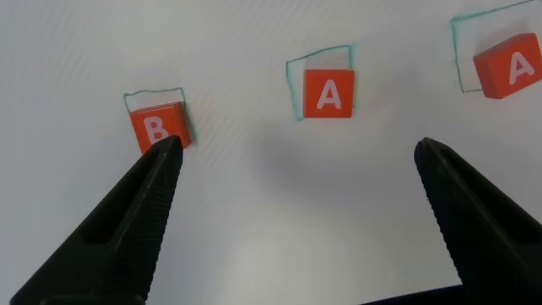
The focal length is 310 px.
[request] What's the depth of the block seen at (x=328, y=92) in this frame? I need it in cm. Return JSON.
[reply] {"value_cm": 19.2}
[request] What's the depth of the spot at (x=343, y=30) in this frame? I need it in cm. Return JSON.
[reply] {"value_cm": 19.4}
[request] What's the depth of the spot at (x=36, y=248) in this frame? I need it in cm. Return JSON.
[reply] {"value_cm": 23.8}
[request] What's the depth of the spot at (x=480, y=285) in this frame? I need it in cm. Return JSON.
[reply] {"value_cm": 8.2}
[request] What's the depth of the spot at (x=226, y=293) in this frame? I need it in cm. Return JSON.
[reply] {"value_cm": 25.1}
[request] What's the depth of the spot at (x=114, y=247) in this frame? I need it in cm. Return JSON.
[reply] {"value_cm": 7.3}
